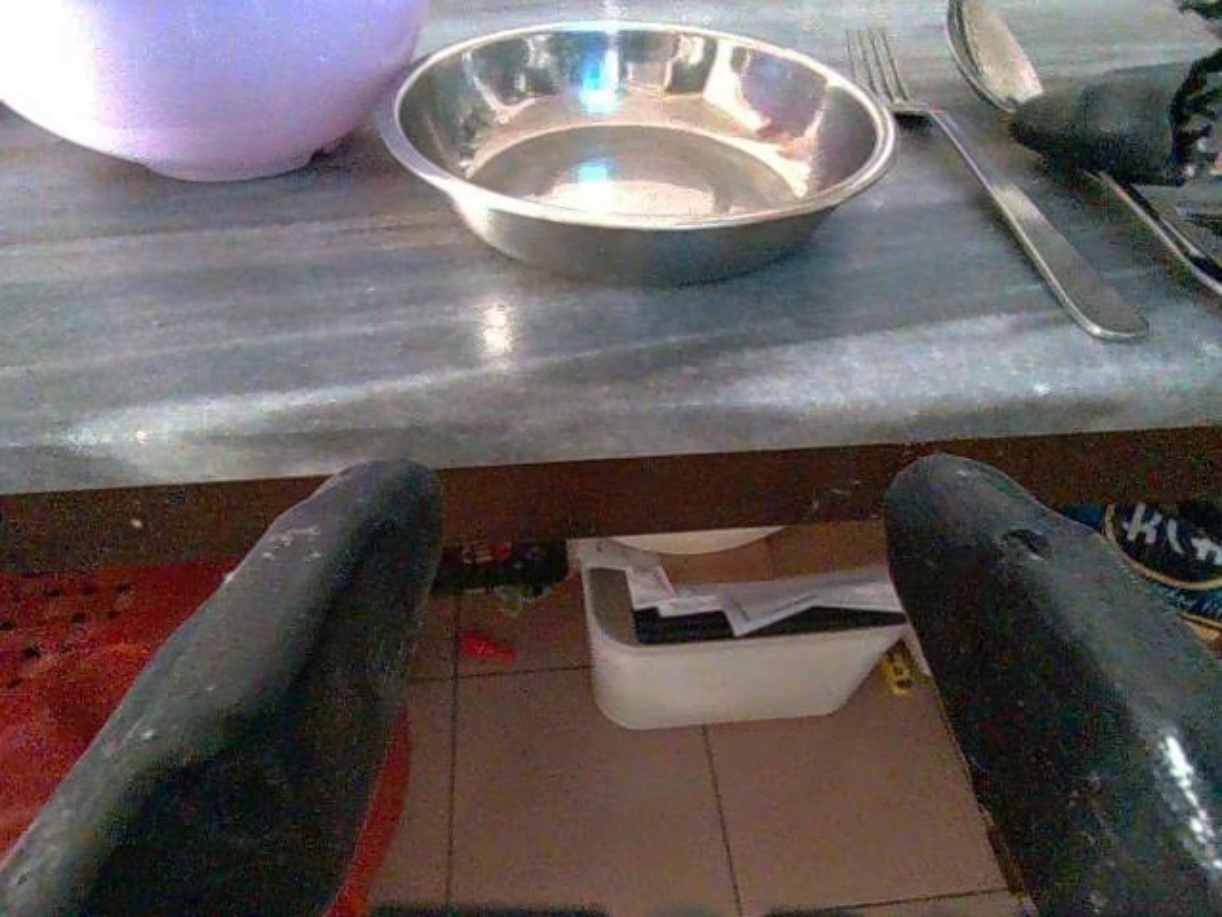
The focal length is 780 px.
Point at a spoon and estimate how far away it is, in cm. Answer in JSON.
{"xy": [986, 52], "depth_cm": 30.7}
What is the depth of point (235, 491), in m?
0.17
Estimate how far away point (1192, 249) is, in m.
0.23
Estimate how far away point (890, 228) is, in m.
0.23
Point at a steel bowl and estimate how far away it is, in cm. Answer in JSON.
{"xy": [613, 151], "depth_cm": 25.3}
